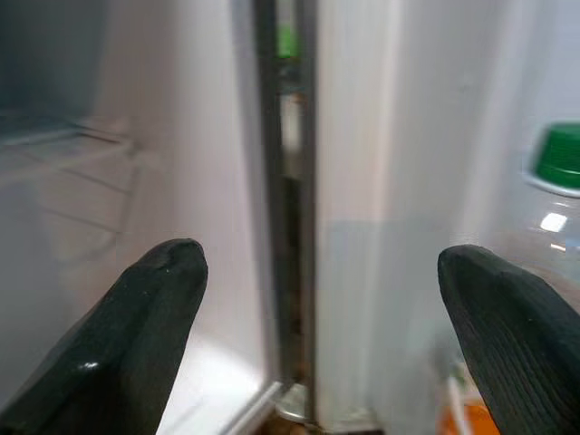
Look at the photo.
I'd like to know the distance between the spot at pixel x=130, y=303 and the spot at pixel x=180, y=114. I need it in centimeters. 18.5 cm.
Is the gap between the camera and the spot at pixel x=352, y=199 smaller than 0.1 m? Nope.
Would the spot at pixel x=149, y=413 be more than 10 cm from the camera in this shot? Nope.
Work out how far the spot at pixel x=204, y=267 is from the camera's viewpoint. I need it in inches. 3.9 in.
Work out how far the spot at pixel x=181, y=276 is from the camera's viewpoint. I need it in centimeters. 8.0 cm.
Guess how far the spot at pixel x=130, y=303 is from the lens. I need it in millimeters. 65 mm.
